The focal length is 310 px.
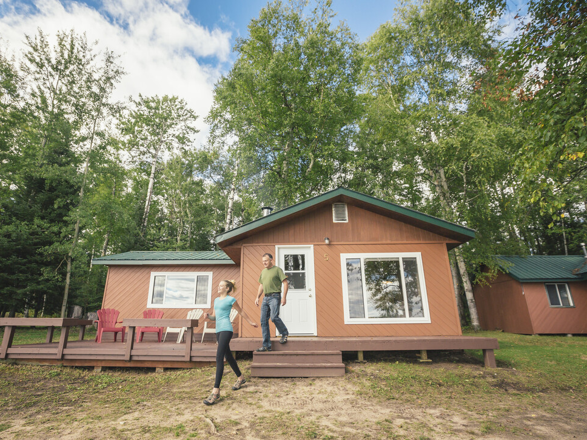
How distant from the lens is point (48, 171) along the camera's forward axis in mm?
14589

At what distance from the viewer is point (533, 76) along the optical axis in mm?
7291

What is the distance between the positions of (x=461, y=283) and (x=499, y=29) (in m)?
14.7

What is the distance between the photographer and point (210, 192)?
21876mm

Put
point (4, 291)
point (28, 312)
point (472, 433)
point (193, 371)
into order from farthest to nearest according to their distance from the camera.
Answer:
point (28, 312) → point (4, 291) → point (193, 371) → point (472, 433)

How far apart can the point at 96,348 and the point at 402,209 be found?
7.82 metres

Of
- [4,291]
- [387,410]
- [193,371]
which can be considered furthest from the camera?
[4,291]

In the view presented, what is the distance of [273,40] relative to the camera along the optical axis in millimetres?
16104

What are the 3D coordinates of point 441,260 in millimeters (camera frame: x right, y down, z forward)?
(3586, 977, 7708)

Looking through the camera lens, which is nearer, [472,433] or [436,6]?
[472,433]

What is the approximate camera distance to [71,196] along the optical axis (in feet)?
51.4

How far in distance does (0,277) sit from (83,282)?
4.49 m

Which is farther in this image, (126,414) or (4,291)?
(4,291)

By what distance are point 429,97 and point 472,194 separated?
499 cm

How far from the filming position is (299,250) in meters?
7.77

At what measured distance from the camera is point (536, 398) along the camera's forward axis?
4764 millimetres

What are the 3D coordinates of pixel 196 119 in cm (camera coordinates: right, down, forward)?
(-694, -714, 2167)

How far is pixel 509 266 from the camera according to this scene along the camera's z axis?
14953mm

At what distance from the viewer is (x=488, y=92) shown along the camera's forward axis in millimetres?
13169

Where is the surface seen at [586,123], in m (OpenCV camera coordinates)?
(5.10, -1.68, 5.65)

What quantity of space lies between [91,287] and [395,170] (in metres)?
18.0

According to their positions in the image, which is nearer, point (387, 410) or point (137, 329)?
point (387, 410)

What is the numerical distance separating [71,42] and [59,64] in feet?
4.58
